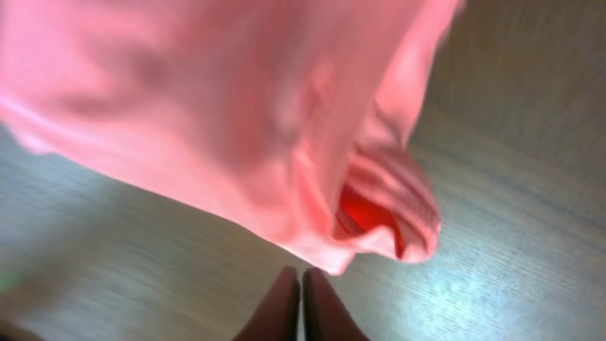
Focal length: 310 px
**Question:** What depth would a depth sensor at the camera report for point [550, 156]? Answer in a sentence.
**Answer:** In camera coordinates, point [550, 156] has a depth of 150 millimeters.

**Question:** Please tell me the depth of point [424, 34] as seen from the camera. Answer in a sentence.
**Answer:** From the lens, point [424, 34] is about 140 millimeters away.

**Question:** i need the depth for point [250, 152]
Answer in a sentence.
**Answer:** Seen from the camera, point [250, 152] lies at a depth of 163 millimeters.

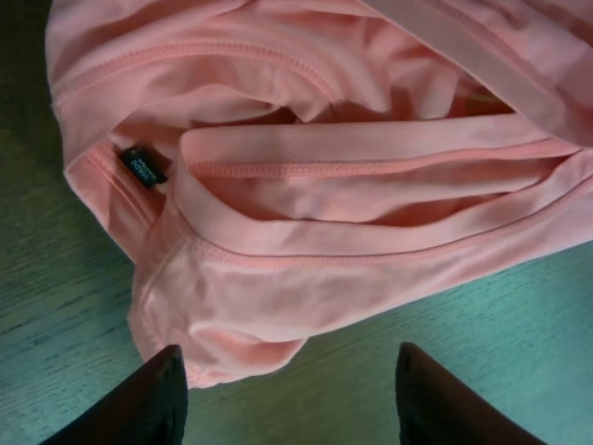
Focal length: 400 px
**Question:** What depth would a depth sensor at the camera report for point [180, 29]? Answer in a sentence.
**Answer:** In camera coordinates, point [180, 29] has a depth of 133 millimeters.

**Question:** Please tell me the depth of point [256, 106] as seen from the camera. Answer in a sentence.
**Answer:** From the lens, point [256, 106] is about 158 millimeters away.

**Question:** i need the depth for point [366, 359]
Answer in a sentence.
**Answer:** Seen from the camera, point [366, 359] lies at a depth of 227 millimeters.

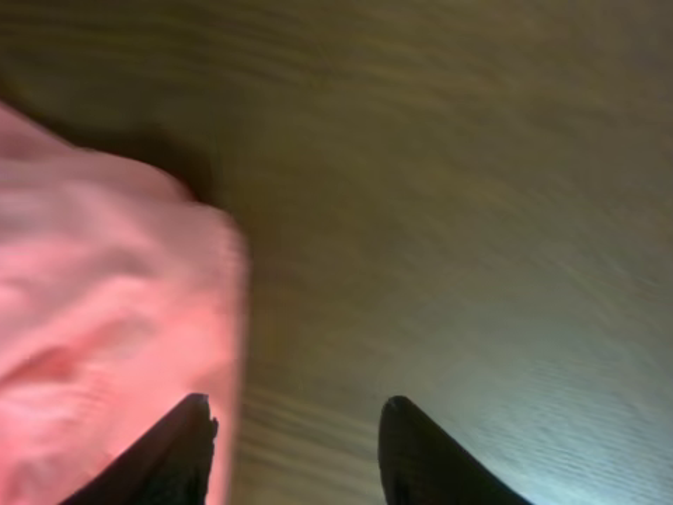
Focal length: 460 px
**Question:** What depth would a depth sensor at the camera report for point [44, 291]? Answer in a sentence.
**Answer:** In camera coordinates, point [44, 291] has a depth of 158 millimeters.

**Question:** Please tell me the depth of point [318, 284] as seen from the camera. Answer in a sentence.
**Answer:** From the lens, point [318, 284] is about 196 millimeters away.

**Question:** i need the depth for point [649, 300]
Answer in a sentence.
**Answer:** Seen from the camera, point [649, 300] lies at a depth of 184 millimeters.

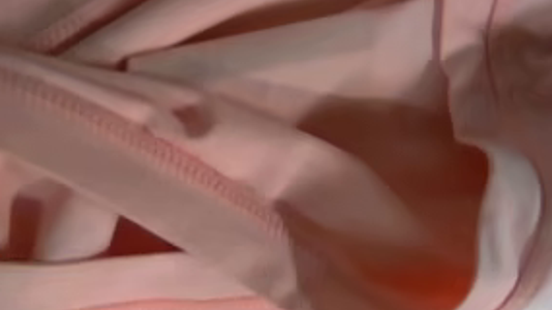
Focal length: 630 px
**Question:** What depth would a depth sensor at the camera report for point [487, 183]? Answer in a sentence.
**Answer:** In camera coordinates, point [487, 183] has a depth of 199 millimeters.

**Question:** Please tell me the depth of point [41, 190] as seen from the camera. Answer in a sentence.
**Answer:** From the lens, point [41, 190] is about 164 millimeters away.

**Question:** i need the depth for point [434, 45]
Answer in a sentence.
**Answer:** Seen from the camera, point [434, 45] lies at a depth of 189 millimeters.

